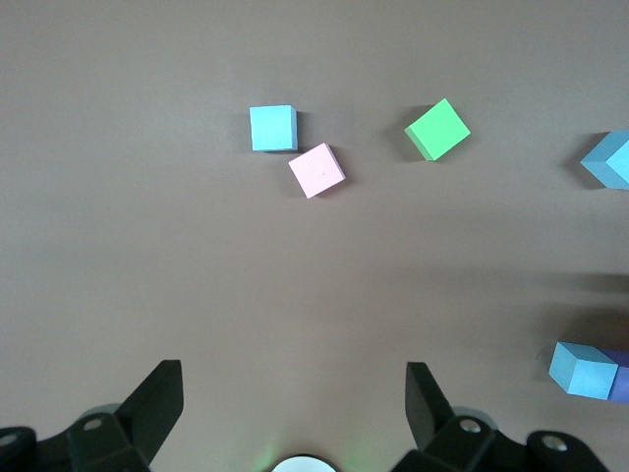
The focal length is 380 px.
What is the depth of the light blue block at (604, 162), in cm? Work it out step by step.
Actual span ≈ 7.0 cm
Opposite edges: (604, 137), (604, 185)
Span in pixels = 185 - 137 = 48 px
Depth = focal length · actual span / span in pixels = 380 · 7.0 / 48 = 55.4 cm
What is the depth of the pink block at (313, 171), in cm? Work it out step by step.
Actual span ≈ 6.3 cm
Opposite edges: (297, 180), (335, 160)
Span in pixels = √((335 - 297)² + (180 - 160)²) = 43 px
Depth = focal length · actual span / span in pixels = 380 · 6.3 / 43 = 55.7 cm
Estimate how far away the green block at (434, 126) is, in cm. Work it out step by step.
Actual span ≈ 5.9 cm
Opposite edges: (424, 114), (450, 147)
Span in pixels = √((450 - 424)² + (147 - 114)²) = 42 px
Depth = focal length · actual span / span in pixels = 380 · 5.9 / 42 = 53.4 cm
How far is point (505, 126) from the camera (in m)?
0.575
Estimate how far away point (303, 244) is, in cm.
64.2
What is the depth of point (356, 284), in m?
0.648
